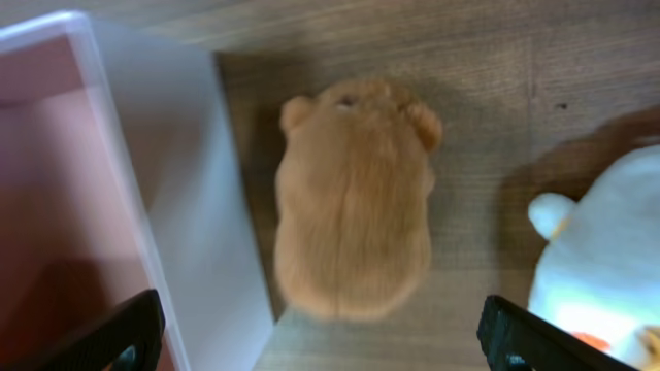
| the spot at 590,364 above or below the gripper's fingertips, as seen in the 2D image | below |
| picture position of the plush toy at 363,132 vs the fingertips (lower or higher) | higher |
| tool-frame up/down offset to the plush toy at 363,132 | 3.6cm up |
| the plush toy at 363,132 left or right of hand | right |
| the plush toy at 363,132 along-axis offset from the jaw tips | 5.2cm |
